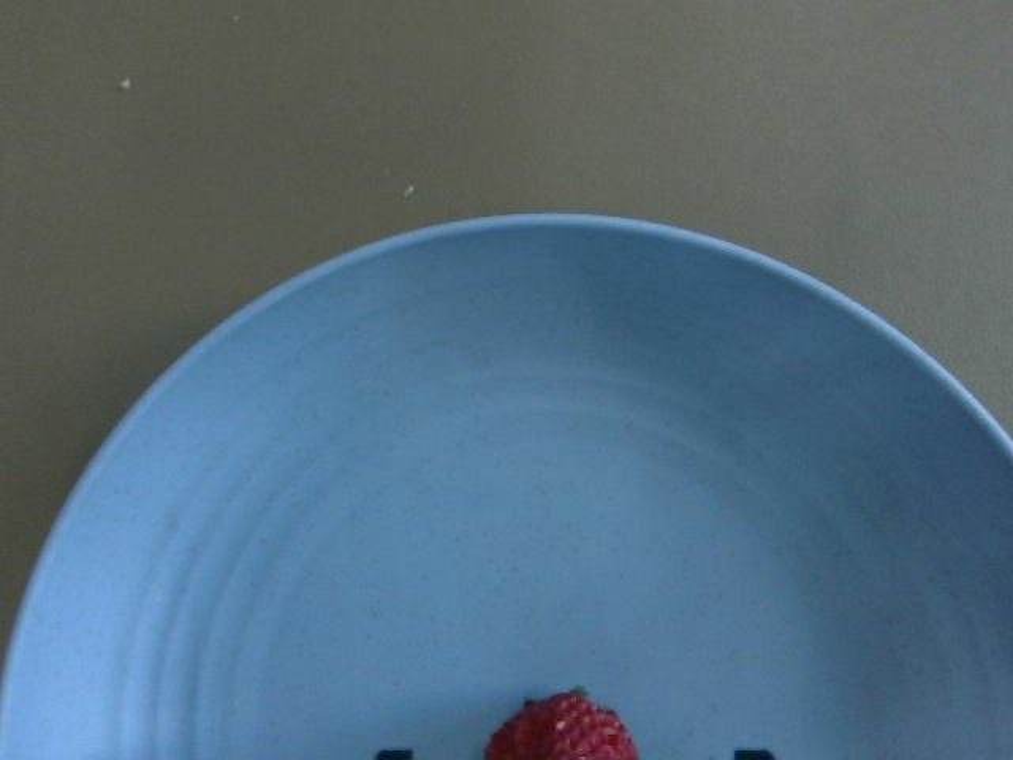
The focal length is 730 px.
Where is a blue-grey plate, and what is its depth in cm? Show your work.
Location: (497, 463)
Opposite edges: (506, 217), (506, 716)
Apparent span = 716 − 217 = 499 px
Actual span ≈ 11.2 cm
Depth = focal length × actual span ÷ apparent span = 730 × 11.2 ÷ 499 = 16.4 cm
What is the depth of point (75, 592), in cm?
15.7
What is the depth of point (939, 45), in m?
0.183
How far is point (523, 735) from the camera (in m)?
0.159
